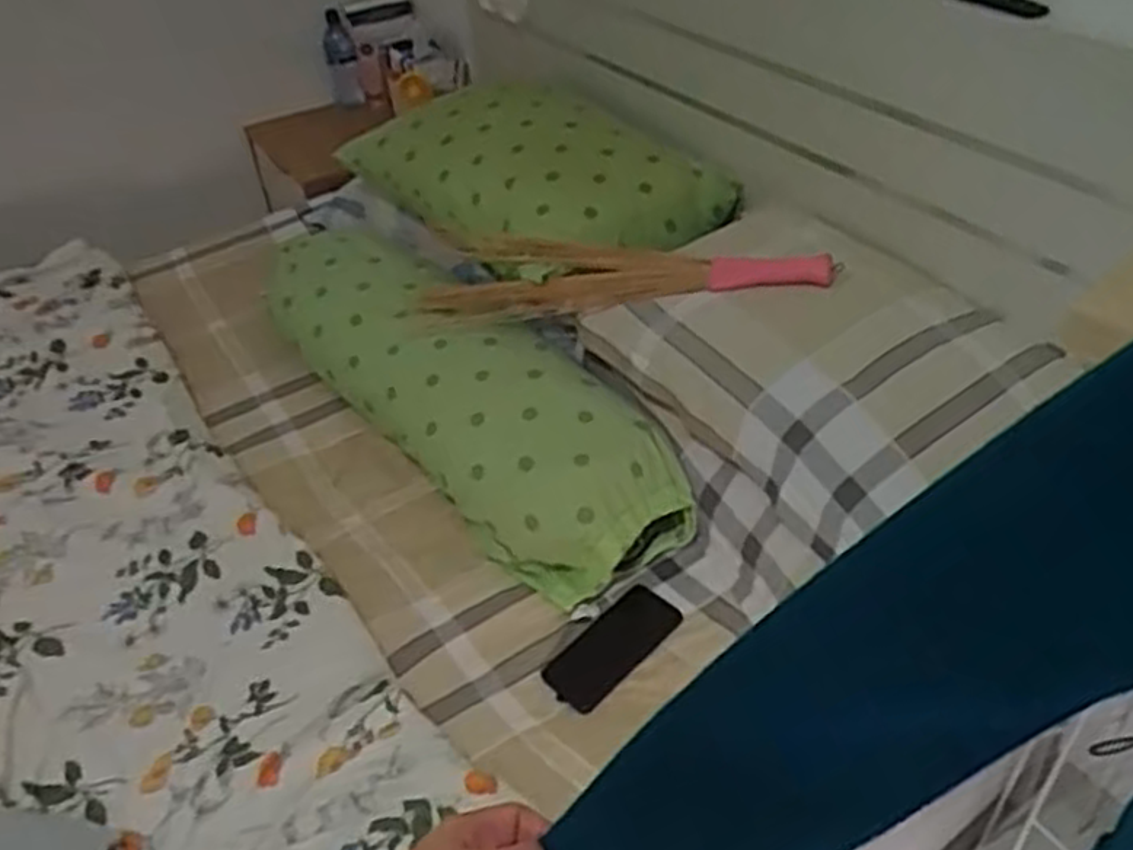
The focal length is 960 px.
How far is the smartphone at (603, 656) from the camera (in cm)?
109.2
